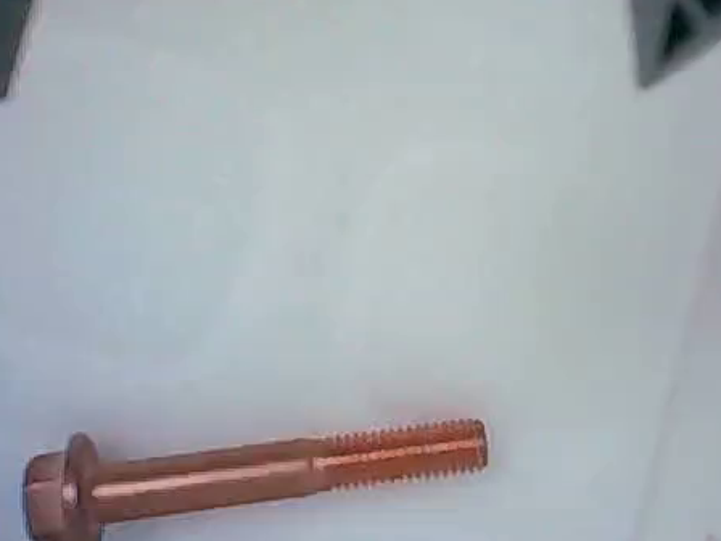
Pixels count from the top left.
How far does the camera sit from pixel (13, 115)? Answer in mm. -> 291 mm
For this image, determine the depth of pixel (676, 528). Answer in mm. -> 240 mm
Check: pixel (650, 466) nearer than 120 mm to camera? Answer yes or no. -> no
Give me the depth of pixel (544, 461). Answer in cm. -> 24.8 cm
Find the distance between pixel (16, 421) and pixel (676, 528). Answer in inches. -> 9.1 in
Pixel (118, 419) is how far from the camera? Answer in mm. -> 266 mm
